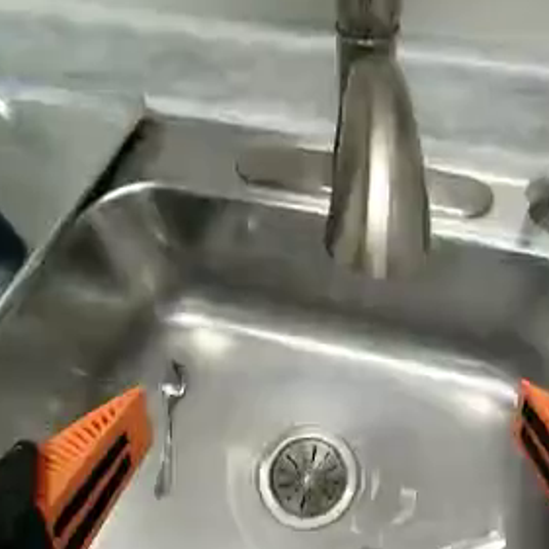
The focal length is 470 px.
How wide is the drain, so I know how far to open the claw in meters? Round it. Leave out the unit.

0.11

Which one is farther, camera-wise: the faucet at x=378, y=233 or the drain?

drain

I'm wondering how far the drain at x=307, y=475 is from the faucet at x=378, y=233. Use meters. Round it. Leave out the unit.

0.42

